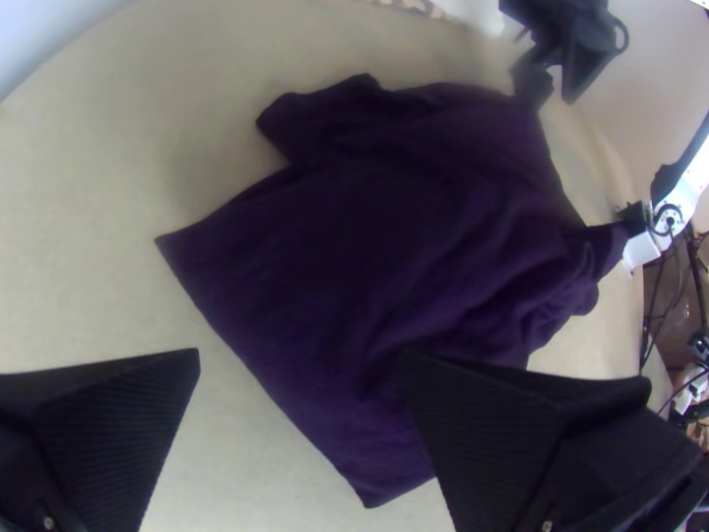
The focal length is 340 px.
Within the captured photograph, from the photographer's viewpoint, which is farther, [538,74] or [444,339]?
[538,74]

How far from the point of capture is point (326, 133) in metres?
0.200

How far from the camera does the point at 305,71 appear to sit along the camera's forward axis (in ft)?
0.819

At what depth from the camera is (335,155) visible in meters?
0.181

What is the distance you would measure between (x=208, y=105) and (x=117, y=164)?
0.077 m

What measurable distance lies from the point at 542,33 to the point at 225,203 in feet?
1.142

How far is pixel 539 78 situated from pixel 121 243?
0.405 m

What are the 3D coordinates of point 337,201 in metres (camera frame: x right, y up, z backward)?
(-0.008, 0.030, -0.157)

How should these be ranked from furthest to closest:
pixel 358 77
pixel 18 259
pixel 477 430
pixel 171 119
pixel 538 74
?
pixel 538 74
pixel 358 77
pixel 171 119
pixel 18 259
pixel 477 430

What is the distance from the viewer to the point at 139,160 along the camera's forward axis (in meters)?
0.177

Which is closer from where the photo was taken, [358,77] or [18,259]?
[18,259]

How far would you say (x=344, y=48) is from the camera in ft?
0.912

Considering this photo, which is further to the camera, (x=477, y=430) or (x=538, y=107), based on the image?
(x=538, y=107)

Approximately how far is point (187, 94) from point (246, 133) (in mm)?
60

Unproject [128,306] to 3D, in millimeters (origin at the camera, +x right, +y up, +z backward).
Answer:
(-121, -22, -153)

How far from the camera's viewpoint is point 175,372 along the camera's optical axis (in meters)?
0.084

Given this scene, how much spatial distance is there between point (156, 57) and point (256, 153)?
135 mm

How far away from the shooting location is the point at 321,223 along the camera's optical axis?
0.150 m

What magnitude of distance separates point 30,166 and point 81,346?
13.6 cm

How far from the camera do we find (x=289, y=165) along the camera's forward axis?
0.213 m

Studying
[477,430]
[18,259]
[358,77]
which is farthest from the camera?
[358,77]

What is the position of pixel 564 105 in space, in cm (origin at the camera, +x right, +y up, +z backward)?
(37.3, 26.8, -45.4)

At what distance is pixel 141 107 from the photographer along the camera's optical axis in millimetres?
188
